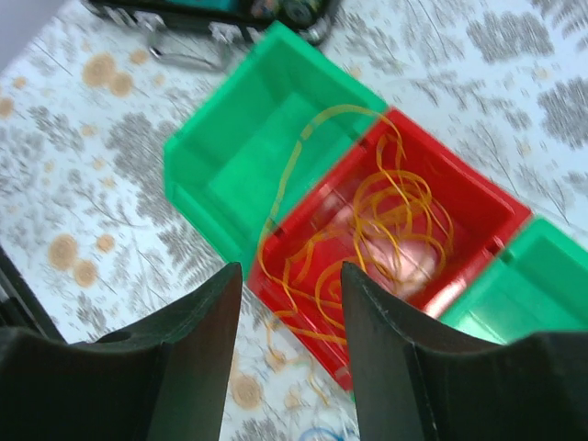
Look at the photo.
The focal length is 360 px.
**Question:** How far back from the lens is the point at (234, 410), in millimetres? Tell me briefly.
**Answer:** About 324 mm from the camera.

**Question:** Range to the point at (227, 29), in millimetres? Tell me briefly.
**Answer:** 359 mm or so.

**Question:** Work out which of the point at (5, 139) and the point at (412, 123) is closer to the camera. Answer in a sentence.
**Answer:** It's the point at (412, 123).

